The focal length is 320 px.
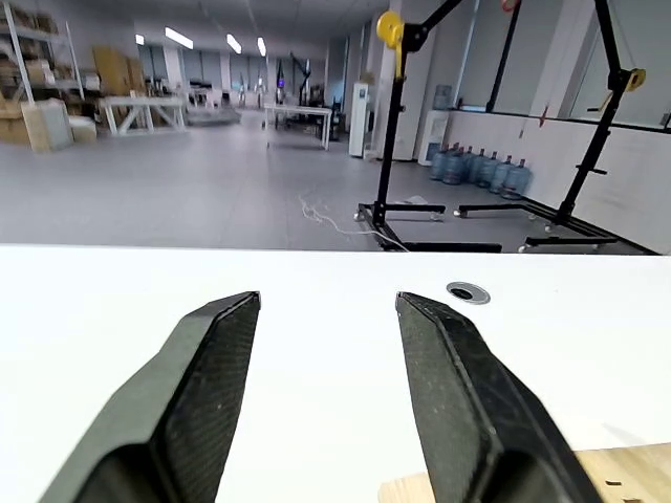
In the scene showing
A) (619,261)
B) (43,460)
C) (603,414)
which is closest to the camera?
(43,460)

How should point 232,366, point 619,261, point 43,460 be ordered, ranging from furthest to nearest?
point 619,261, point 43,460, point 232,366

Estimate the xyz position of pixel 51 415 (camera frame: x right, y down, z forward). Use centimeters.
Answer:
(-21.1, 10.5, 23.4)

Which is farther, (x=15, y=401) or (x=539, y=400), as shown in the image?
(x=15, y=401)

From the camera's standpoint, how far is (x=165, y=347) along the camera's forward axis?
65mm

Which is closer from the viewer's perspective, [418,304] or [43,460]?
[418,304]

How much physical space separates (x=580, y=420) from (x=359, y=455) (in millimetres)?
199

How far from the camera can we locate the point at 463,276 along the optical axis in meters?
0.48

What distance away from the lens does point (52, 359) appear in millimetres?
279

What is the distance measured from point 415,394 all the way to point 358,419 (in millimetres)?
192

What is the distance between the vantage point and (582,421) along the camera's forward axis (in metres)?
0.27

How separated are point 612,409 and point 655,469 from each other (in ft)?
0.31

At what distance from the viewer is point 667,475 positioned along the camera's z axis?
0.662 feet

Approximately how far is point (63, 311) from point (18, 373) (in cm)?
8.6

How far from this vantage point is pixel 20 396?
0.801ft

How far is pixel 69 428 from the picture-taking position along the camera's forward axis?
22.7 cm

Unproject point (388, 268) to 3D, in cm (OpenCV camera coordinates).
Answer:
(8.0, -0.8, 47.9)

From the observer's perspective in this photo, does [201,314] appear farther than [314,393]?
No

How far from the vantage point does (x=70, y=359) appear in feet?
0.92

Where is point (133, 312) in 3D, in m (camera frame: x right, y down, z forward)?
(-0.217, 0.041, 0.344)

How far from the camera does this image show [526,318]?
401 mm

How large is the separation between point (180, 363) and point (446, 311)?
0.196 ft
